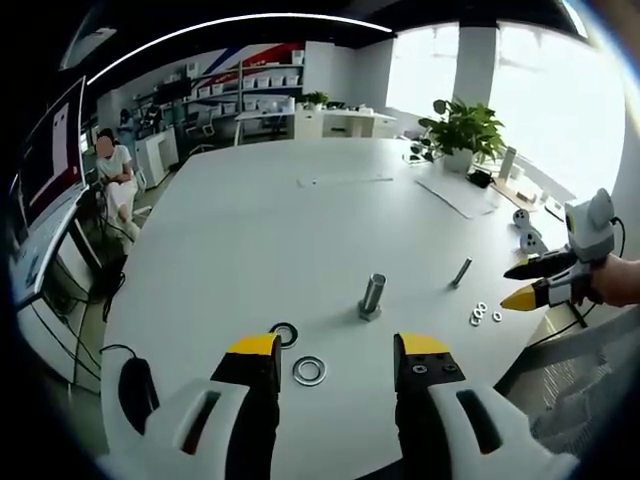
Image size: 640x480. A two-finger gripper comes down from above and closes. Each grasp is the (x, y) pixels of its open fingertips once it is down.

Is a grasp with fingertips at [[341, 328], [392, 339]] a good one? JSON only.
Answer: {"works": false, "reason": "misses"}

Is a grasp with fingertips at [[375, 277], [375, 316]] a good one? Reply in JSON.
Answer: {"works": true}

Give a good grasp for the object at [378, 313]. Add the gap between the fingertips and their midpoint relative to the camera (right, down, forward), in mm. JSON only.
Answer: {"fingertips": [[349, 286], [395, 306]], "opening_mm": 61, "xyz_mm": [45, 64, 244]}

